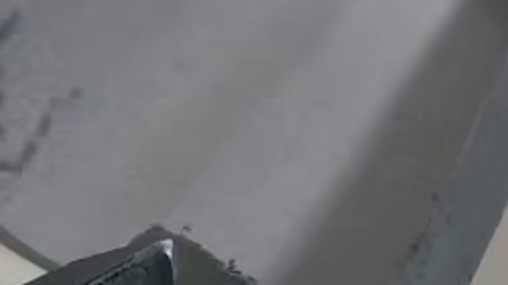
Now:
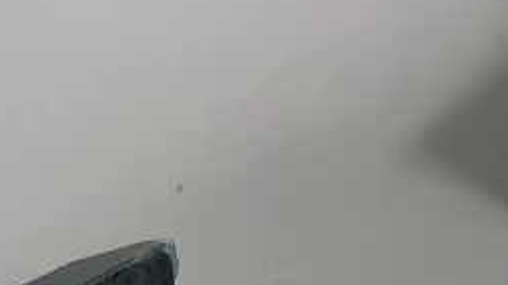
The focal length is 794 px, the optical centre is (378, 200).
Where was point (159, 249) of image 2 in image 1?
on the gripper
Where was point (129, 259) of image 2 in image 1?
on the gripper
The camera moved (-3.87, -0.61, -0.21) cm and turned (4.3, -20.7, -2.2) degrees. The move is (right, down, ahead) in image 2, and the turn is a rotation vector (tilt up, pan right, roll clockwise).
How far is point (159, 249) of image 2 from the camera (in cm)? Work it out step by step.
Same point in image 1: it moves with the camera, so can't triangulate
Depth ≈ 9.8 cm
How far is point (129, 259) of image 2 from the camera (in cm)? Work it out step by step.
Same point in image 1: it moves with the camera, so can't triangulate
Depth ≈ 8.9 cm
